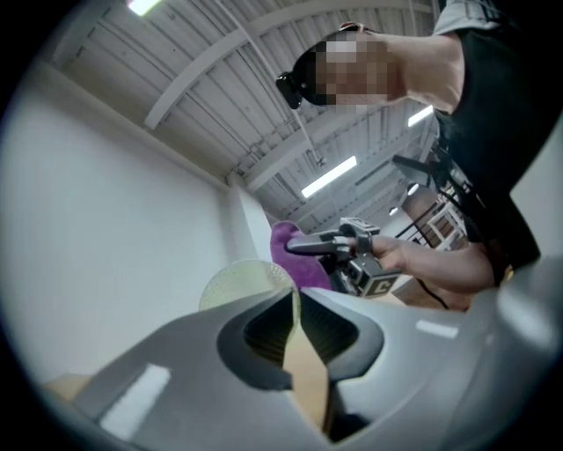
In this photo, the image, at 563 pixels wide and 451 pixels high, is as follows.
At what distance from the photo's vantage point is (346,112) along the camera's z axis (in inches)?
57.06

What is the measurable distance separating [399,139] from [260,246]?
4.016m

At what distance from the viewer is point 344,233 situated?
22.5 cm

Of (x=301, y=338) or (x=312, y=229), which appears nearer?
(x=301, y=338)

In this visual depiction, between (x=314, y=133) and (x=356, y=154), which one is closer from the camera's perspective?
(x=314, y=133)

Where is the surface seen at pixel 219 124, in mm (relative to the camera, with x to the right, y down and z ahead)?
(-827, -1189, 1282)

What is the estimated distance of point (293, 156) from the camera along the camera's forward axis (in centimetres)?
174.9

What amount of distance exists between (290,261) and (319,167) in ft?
8.870

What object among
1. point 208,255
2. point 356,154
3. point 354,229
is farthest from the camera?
point 356,154

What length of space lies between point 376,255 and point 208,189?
168.4cm

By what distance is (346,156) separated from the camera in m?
2.544

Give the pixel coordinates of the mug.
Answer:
[238,283]

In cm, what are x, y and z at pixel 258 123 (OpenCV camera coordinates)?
(-38.6, -129.4, 147.3)

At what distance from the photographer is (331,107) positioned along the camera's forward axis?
1.594 m

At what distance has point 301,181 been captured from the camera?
2.649 m

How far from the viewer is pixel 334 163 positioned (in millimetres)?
2588

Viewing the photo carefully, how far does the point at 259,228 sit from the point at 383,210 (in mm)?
4583

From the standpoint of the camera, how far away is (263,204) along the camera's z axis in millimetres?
2623
